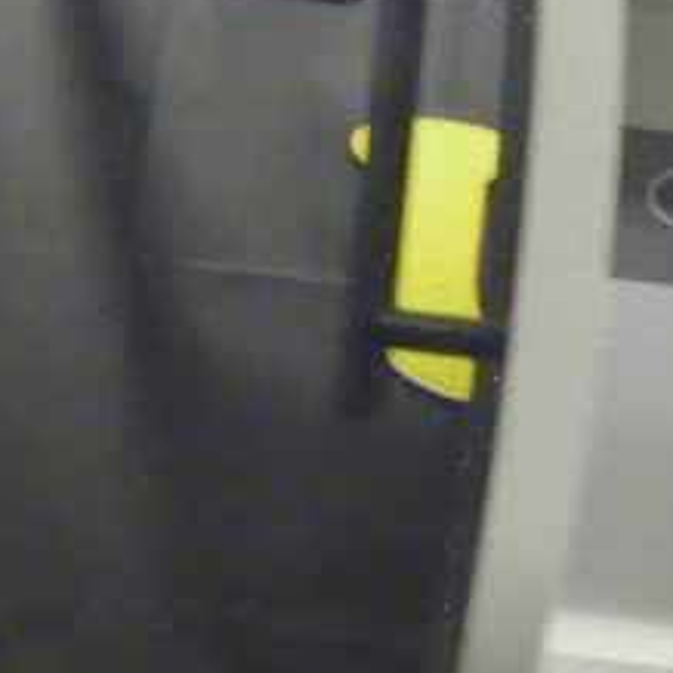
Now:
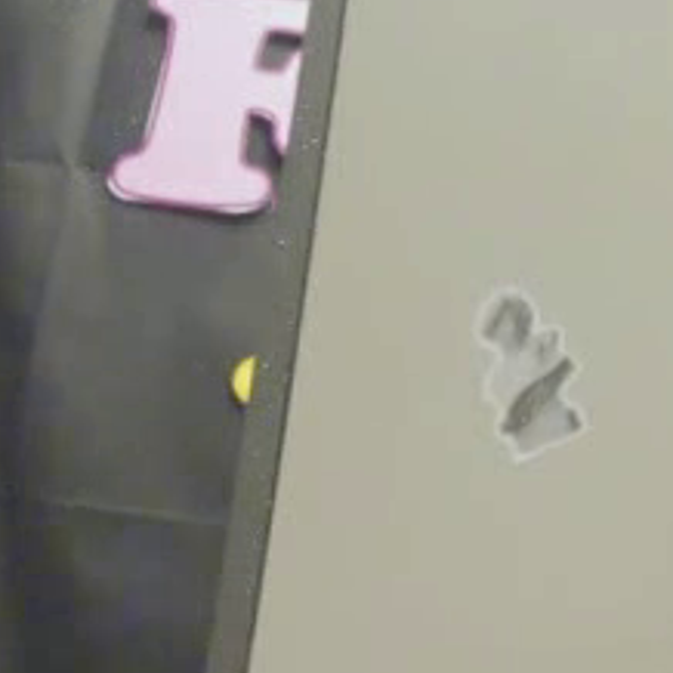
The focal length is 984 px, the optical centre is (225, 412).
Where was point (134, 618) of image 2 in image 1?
[263, 377]
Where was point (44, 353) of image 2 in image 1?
[160, 127]
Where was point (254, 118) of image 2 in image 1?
out of view
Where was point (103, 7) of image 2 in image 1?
out of view
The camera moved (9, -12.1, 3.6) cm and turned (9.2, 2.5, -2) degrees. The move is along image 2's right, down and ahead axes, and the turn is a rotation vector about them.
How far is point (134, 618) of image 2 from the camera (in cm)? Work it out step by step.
In image 1: (263, 377)
Lens distortion: too large to triangulate
Estimated depth ≈ 103.3 cm
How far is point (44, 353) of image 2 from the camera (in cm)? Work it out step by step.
In image 1: (160, 127)
Lens distortion: too large to triangulate
Estimated depth ≈ 110.0 cm
